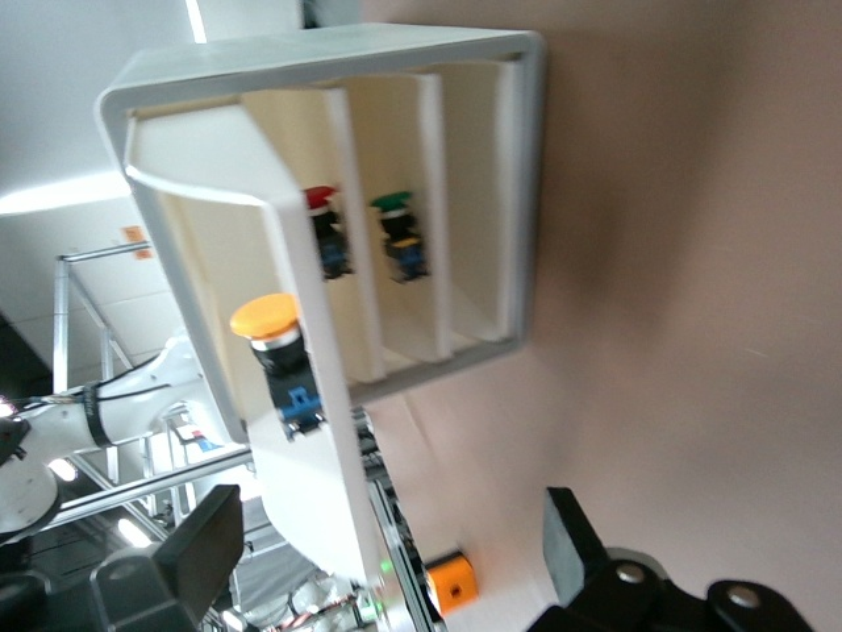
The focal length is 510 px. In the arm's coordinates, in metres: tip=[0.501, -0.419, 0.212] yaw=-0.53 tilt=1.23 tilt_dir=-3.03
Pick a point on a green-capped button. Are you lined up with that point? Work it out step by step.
Green-capped button: pixel (399, 235)
Going straight down, the gripper lands at: (833, 329)
Offset right in the picture: about -0.291 m
Offset up in the picture: about -0.077 m (measured parallel to the ground, though from here the point appears above the landing spot)
Picture right, in the arm's axes = (cos(yaw), sin(yaw)) = (cos(-0.53), sin(-0.53)) = (0.863, -0.506)
Picture up, in the arm's axes = (-sin(yaw), cos(yaw)) = (0.506, 0.863)
Move = offset right * picture right + offset up * picture up = -0.291 * (0.863, -0.506) + (-0.077) * (0.506, 0.863) = (-0.290, 0.081) m
Target = tip + move = (0.501, -0.419) + (-0.290, 0.081) = (0.211, -0.338) m
Distance to move = sqrt((-0.290)^2 + 0.081^2) = 0.301 m
Lined up (within 0.02 m)? 0.301 >= 0.02, so no
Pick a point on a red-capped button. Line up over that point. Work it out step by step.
Red-capped button: pixel (322, 227)
Going straight down, the gripper lands at: (833, 329)
Offset right in the picture: about -0.307 m
Offset up in the picture: about -0.062 m (measured parallel to the ground, though from here the point appears above the landing spot)
Picture right, in the arm's axes = (cos(yaw), sin(yaw)) = (cos(-0.53), sin(-0.53)) = (0.863, -0.506)
Picture up, in the arm's axes = (-sin(yaw), cos(yaw)) = (0.506, 0.863)
Move = offset right * picture right + offset up * picture up = -0.307 * (0.863, -0.506) + (-0.062) * (0.506, 0.863) = (-0.296, 0.102) m
Target = tip + move = (0.501, -0.419) + (-0.296, 0.102) = (0.205, -0.317) m
Distance to move = sqrt((-0.296)^2 + 0.102^2) = 0.313 m
Lined up before moving (within 0.02 m)? 0.313 >= 0.02, so no
